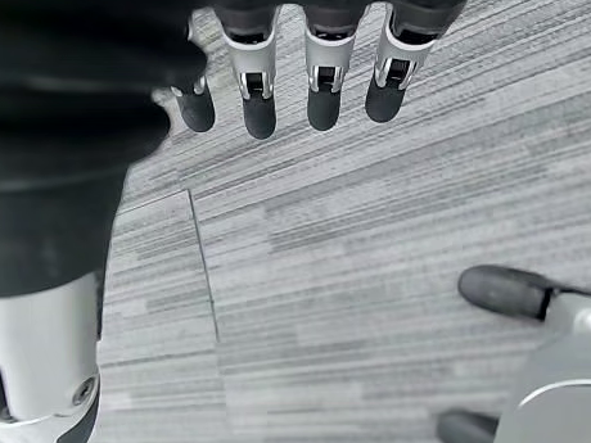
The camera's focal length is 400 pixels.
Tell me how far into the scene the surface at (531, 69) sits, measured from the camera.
574 mm
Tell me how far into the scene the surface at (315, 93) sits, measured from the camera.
179 mm
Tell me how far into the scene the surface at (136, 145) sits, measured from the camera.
58 mm
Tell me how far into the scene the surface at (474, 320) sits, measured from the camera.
599 mm
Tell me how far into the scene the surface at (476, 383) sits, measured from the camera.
601 mm
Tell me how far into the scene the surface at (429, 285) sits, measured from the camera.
616 mm
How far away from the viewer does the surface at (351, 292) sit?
652 mm
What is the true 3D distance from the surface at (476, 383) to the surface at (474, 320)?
88 mm
